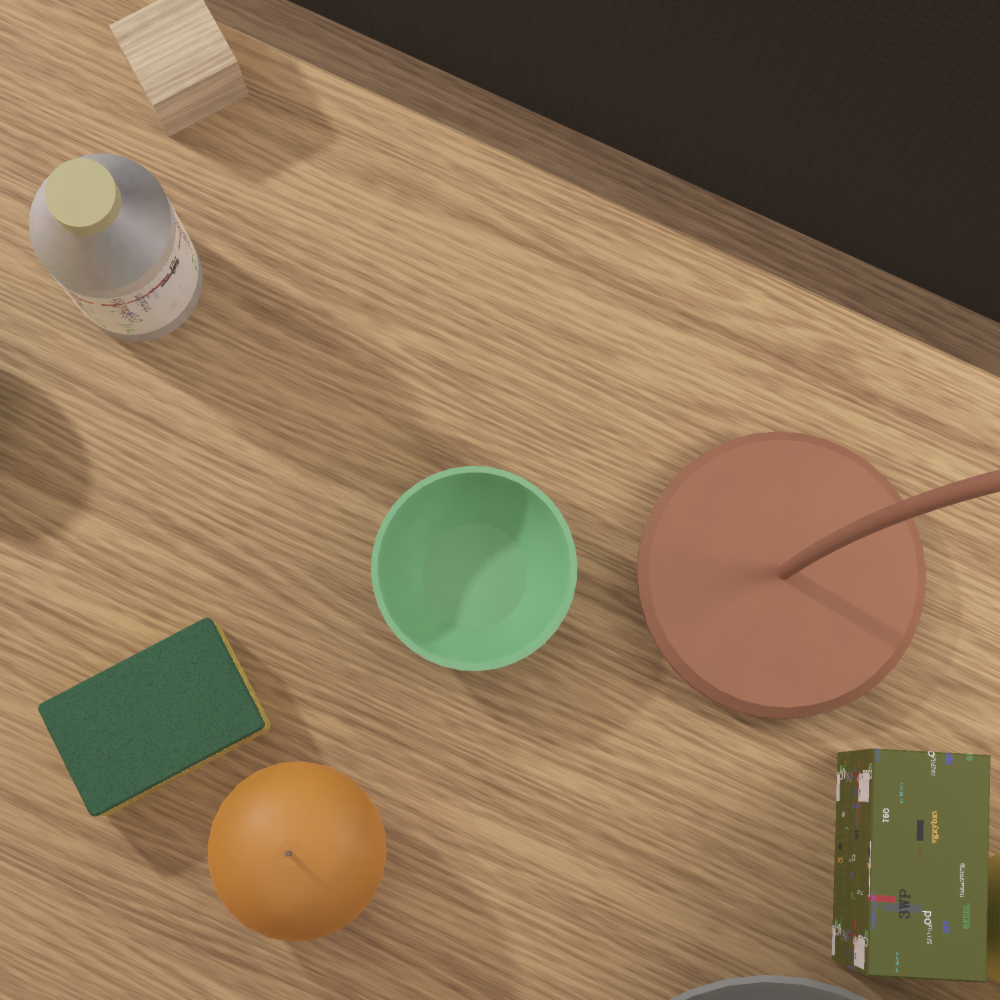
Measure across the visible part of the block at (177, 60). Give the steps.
Real size ≈ 4.6 cm
Opposite edges: (138, 81), (223, 37)
Size in pixels = √((223 − 138)² + (81 − 37)²) = 96 px
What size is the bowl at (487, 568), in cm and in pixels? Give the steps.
Real size ≈ 9.5 cm
Opposite edges: (371, 568), (576, 568)
Size in pixels = 576 − 371 = 205 px
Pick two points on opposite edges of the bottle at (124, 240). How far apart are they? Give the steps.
Real size ≈ 6.1 cm
Opposite edges: (64, 289), (171, 204)
Size in pixels = √((171 − 64)² + (289 − 204)²) = 137 px
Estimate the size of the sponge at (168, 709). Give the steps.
Real size ≈ 9.2 cm
Opposite edges: (65, 764), (243, 671)
Size in pixels = √((243 − 65)² + (764 − 671)²) = 201 px
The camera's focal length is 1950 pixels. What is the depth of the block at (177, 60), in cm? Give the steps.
Distance from the camera = focal length × real size / size in pixels = 1950 × 4.6 / 96 = 93.4 cm
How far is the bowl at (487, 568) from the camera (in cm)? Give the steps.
Distance from the camera = focal length × real size / size in pixels = 1950 × 9.5 / 205 = 90.4 cm
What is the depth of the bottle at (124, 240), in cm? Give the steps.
Distance from the camera = focal length × real size / size in pixels = 1950 × 6.1 / 137 = 86.8 cm
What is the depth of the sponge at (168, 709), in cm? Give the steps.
Distance from the camera = focal length × real size / size in pixels = 1950 × 9.2 / 201 = 89.3 cm
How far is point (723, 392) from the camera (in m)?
0.959
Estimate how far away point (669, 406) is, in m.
0.957
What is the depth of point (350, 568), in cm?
94.4
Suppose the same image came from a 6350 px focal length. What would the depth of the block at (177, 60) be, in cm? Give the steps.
Distance from the camera = focal length × real size / size in pixels = 6350 × 4.6 / 96 = 304.3 cm
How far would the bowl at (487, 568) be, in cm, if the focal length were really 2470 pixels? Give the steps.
Distance from the camera = focal length × real size / size in pixels = 2470 × 9.5 / 205 = 114.5 cm
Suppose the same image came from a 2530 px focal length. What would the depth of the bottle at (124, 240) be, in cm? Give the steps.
Distance from the camera = focal length × real size / size in pixels = 2530 × 6.1 / 137 = 112.6 cm
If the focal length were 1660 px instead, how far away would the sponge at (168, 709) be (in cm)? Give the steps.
Distance from the camera = focal length × real size / size in pixels = 1660 × 9.2 / 201 = 76.0 cm
